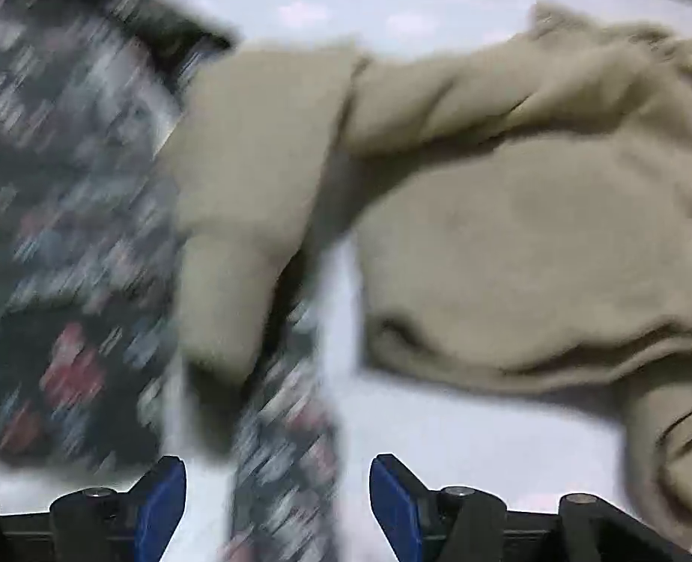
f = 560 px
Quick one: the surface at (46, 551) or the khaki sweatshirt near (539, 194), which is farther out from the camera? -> The khaki sweatshirt near (539, 194) sits farther back.
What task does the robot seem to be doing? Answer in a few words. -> Handling or folding clothes
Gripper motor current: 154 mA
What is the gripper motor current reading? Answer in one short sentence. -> The gripper motor current is 154 mA.
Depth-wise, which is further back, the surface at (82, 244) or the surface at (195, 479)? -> the surface at (195, 479)
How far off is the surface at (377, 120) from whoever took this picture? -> That's 15.9 in.
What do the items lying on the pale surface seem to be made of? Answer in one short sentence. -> They seem to be made of soft fabric.
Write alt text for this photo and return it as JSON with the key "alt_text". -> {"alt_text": "A blurry view from above of a tan garment and a dark floral garment on a pale surface, with two gripper jaws at the bottom edge."}
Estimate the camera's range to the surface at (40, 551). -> The camera is 3.1 in from the surface at (40, 551).
